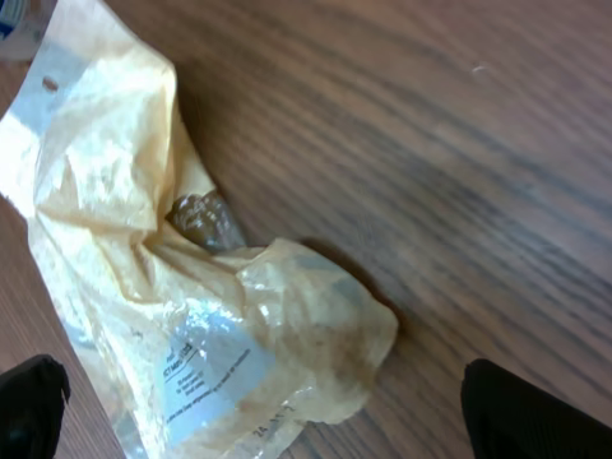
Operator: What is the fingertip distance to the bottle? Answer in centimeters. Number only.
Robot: 23.7
